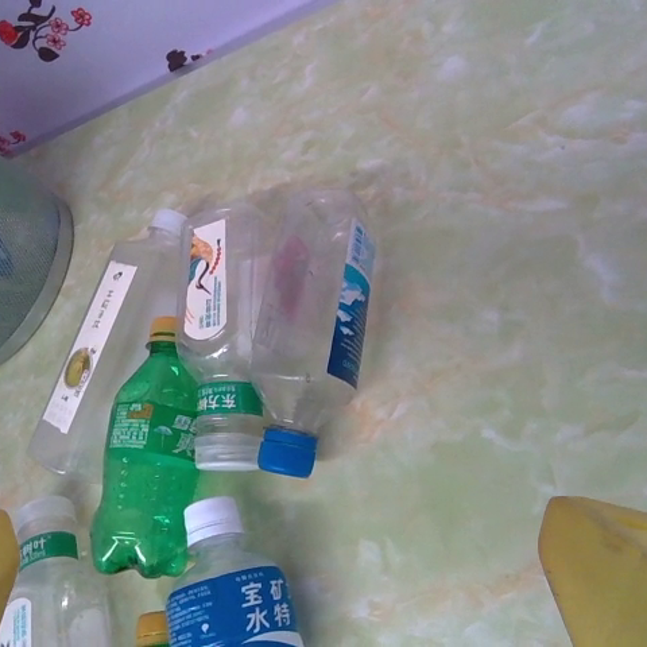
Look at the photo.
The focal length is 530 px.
Best lateral move for the gripper to clear the white-cap bottle at (229, 600): right.
The vertical direction in the image that takes the gripper toward the white-cap bottle at (229, 600) is down.
Relative to the gripper, the green bottle at (148, 458) is on the left.
Toward the green bottle at (148, 458), the white-cap bottle at (229, 600) must move in the image in this vertical direction: up.
